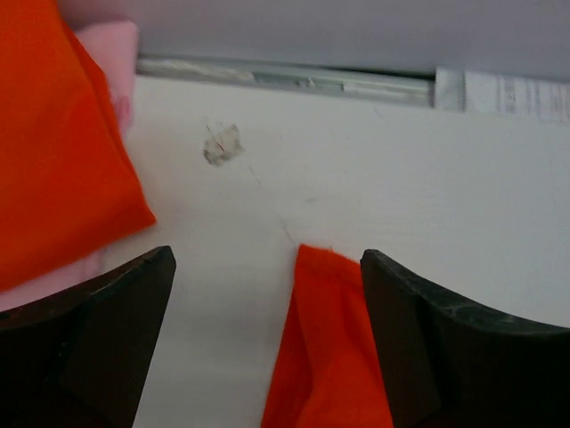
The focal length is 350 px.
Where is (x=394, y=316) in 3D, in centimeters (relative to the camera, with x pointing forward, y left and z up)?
(10.9, -3.6, -3.1)

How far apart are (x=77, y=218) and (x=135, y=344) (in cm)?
9.5

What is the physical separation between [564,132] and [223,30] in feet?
0.851

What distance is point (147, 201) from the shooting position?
22.2 cm

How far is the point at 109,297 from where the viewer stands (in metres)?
0.098

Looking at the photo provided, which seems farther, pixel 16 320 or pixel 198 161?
pixel 198 161

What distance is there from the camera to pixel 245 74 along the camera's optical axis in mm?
278

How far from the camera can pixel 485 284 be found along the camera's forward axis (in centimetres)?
21.1

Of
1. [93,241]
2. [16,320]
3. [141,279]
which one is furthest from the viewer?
[93,241]

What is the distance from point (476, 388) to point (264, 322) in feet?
0.480

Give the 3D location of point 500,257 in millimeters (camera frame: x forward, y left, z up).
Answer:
(217, -139, -25)

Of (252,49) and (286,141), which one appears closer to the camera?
(286,141)

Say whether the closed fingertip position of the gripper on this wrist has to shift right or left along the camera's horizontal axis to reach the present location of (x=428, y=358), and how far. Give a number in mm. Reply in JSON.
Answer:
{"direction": "right", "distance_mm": 42}

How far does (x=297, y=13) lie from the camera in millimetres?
240

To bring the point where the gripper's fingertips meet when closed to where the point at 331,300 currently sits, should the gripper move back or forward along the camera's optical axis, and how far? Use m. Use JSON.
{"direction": "forward", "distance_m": 0.053}

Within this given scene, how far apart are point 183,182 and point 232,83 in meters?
0.099

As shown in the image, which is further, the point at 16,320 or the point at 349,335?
the point at 349,335

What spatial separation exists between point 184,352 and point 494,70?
11.82 inches

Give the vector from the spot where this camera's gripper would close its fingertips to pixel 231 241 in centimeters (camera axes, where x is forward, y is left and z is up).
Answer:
(6.6, 2.4, 0.2)

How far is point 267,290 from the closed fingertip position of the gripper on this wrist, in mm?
63

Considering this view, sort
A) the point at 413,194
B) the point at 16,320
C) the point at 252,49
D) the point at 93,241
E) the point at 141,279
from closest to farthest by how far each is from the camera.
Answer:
the point at 16,320
the point at 141,279
the point at 93,241
the point at 413,194
the point at 252,49

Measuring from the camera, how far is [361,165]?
9.26 inches

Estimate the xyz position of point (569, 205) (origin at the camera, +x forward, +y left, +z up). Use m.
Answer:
(0.231, -0.194, 0.008)

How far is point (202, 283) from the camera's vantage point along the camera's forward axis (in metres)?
0.207

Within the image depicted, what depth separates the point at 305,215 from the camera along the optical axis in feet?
0.729

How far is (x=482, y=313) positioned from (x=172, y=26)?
0.898 feet

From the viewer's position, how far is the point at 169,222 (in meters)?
0.218
